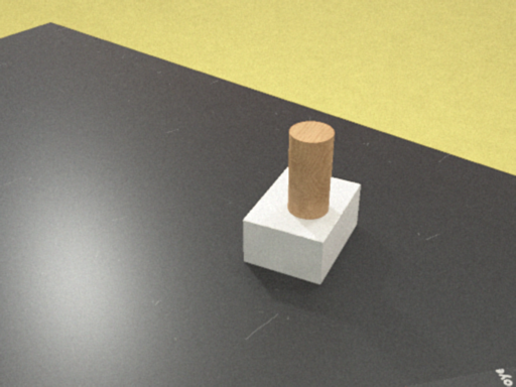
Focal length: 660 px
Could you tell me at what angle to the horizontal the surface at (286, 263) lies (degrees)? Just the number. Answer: 90
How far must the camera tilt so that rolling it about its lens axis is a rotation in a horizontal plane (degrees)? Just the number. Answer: 57
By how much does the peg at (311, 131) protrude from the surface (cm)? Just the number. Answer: 5.8
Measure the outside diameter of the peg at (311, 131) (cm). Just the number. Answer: 2.8
